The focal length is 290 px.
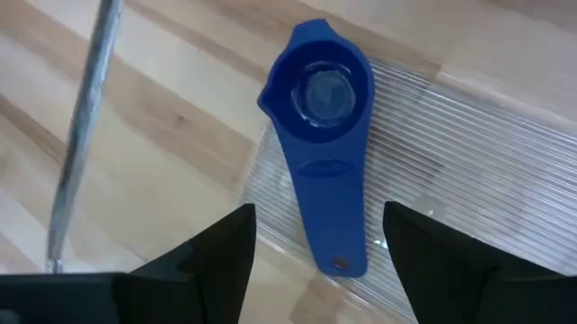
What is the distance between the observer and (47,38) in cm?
27.1

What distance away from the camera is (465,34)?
14.6 centimetres

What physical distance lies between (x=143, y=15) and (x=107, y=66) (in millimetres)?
54

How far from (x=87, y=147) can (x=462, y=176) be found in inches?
11.52

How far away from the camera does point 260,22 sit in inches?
7.41

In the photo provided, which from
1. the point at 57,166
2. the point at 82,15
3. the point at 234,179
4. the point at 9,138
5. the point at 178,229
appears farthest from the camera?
the point at 9,138

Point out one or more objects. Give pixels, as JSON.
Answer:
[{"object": "clear basket", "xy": [469, 171]}, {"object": "blue cup", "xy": [324, 135]}]

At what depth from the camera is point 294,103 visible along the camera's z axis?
166 millimetres

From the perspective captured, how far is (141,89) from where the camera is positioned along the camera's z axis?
23.1 centimetres

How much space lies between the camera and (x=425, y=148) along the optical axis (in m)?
0.157

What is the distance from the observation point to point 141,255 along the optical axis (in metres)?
0.243

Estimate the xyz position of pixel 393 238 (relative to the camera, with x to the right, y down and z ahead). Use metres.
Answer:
(0.033, 0.024, 0.095)

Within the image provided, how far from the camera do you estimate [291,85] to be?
0.532ft

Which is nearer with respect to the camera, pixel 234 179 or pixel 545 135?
pixel 545 135

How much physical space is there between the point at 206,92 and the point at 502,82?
0.177 m

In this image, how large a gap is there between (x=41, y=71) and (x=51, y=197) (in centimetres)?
12.2

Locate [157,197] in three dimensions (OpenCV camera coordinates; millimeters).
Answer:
(-107, 26, 232)

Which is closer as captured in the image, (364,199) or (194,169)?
(364,199)
